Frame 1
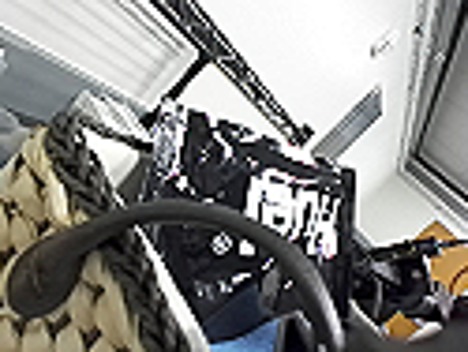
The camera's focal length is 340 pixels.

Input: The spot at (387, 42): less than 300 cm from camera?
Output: yes
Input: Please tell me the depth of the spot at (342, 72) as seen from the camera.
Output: The camera sees the spot at (342, 72) at a depth of 136 cm.
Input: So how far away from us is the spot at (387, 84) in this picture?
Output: In camera coordinates, the spot at (387, 84) has a depth of 172 cm.
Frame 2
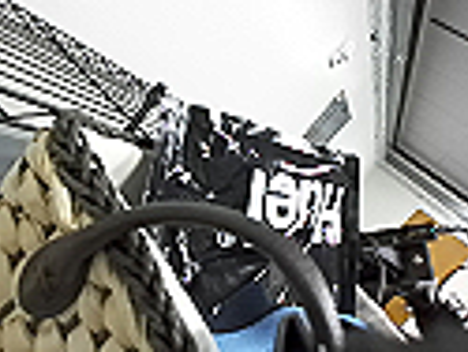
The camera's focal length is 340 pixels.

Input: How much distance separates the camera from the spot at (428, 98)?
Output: Along the camera's viewing axis, the spot at (428, 98) is 232 cm out.
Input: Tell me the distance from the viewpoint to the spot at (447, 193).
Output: The camera sees the spot at (447, 193) at a depth of 324 cm.
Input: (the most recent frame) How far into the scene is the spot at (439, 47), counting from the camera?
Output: The picture puts the spot at (439, 47) at a depth of 183 cm.
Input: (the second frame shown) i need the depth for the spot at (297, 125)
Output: Judging by eye, the spot at (297, 125) is 164 cm from the camera.
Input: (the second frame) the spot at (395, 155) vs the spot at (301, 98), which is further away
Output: Checking the spot at (395, 155) against the spot at (301, 98), the farther from the camera turns out to be the spot at (395, 155).
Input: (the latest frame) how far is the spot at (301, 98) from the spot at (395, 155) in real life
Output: The Euclidean distance from the spot at (395, 155) to the spot at (301, 98) measures 252 cm.
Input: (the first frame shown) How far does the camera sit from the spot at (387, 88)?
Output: Seen from the camera, the spot at (387, 88) lies at a depth of 176 cm.
